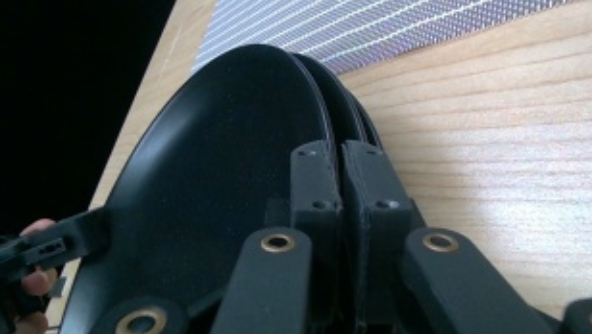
Quick one: depth of the uppermost plate @ (202, 181)? It may not be in the frame, in which case answer "null".

0.23 m.

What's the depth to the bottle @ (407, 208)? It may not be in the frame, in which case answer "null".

null

